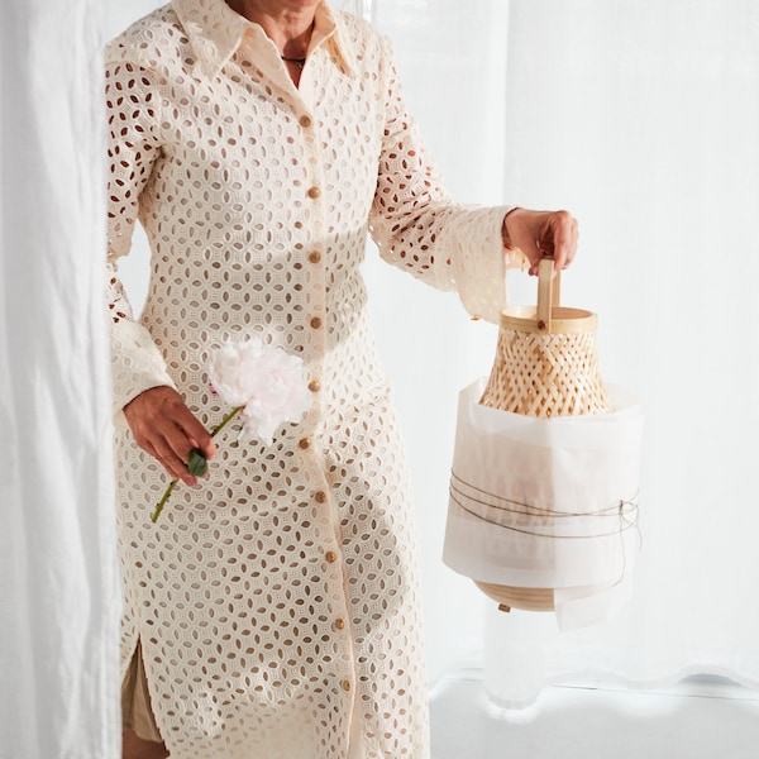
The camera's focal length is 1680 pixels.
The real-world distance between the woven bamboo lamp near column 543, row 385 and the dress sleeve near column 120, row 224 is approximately 0.66m.
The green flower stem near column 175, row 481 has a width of 0.01m.
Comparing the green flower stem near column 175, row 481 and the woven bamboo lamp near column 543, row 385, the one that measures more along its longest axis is the woven bamboo lamp.
